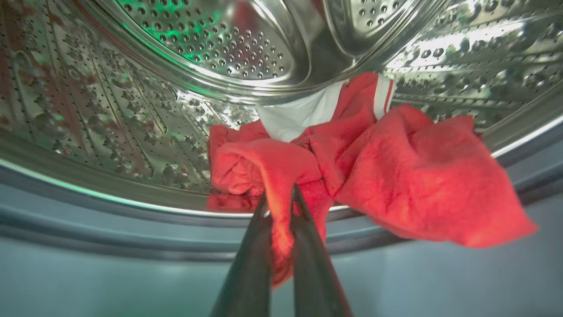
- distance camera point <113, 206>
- Roughly 13.6 centimetres
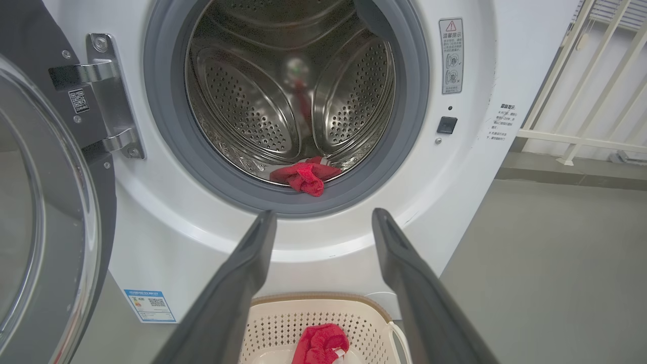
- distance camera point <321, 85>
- Roughly 62.3 centimetres
